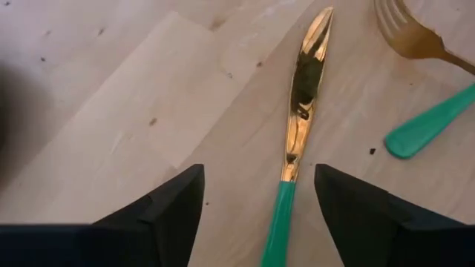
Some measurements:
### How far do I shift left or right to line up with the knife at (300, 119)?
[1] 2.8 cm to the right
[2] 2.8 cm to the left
[1] 2.8 cm to the right

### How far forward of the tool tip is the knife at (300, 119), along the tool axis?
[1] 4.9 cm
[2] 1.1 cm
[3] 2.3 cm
[1] 4.9 cm

